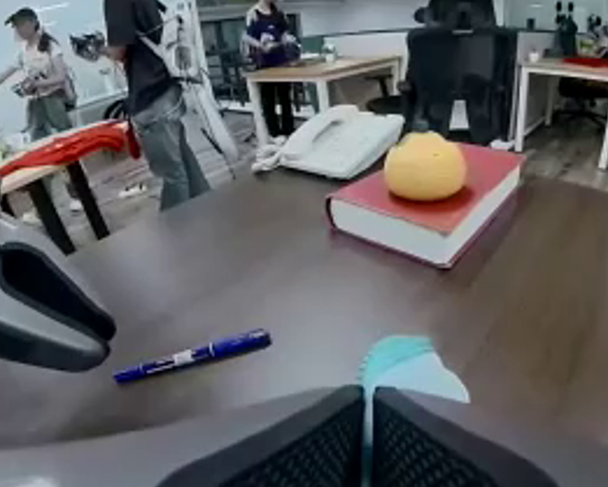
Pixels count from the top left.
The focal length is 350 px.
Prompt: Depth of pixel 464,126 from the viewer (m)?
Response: 1.617

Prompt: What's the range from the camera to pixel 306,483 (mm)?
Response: 83

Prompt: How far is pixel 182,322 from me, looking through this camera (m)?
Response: 0.349

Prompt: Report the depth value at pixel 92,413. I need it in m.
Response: 0.267

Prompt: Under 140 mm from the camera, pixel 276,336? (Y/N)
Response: N

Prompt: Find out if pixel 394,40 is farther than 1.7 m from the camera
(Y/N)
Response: Y

